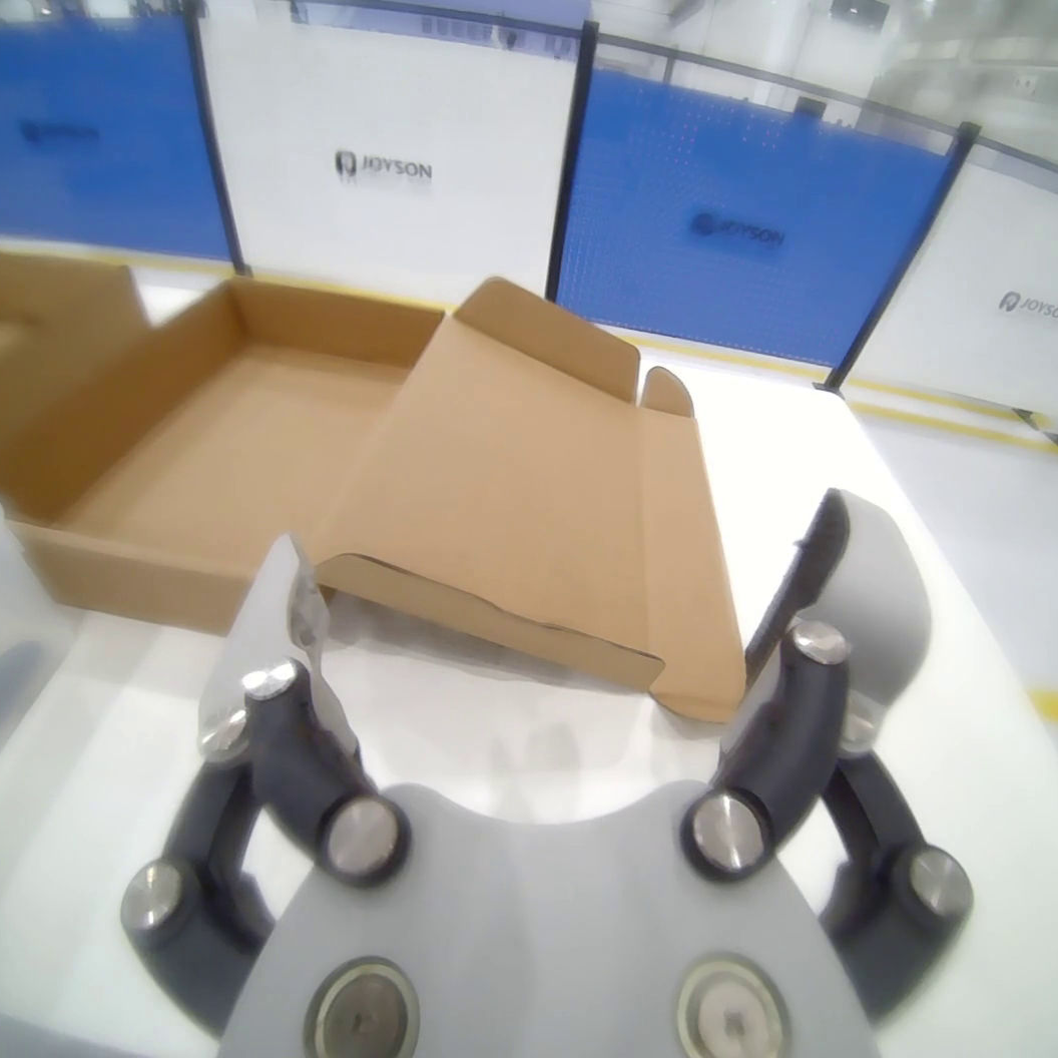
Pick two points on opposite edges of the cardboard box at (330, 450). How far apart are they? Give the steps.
True span ≈ 48.6 cm
Endpoints: (51, 401), (714, 519)
Span in the image = √((714 − 51)² + (519 − 401)²) = 673 px
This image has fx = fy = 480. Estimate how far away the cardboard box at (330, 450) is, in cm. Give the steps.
Distance from the camera = focal length × true span / span in the image = 480 × 48.6 / 673 = 34.7 cm
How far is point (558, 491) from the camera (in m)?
0.359
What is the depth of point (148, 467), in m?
0.353
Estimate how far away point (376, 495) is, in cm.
28.4
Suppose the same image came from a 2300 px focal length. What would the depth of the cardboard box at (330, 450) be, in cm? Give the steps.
Distance from the camera = focal length × true span / span in the image = 2300 × 48.6 / 673 = 166.1 cm
